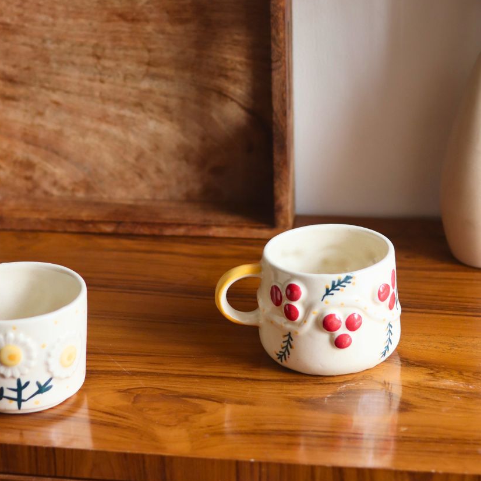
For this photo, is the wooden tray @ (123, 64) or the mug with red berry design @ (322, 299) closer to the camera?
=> Between the wooden tray @ (123, 64) and the mug with red berry design @ (322, 299), the one that comes first in depth is the mug with red berry design.
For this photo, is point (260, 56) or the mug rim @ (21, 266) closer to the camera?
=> Between point (260, 56) and the mug rim @ (21, 266), the one that comes first in depth is the mug rim @ (21, 266).
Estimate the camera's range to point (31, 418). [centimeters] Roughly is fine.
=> Point (31, 418) appears at a camera distance of 88 centimeters.
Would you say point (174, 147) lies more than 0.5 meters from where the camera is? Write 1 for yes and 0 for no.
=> 1
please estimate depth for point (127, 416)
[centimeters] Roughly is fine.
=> Looking through the camera, point (127, 416) is about 87 centimeters away.
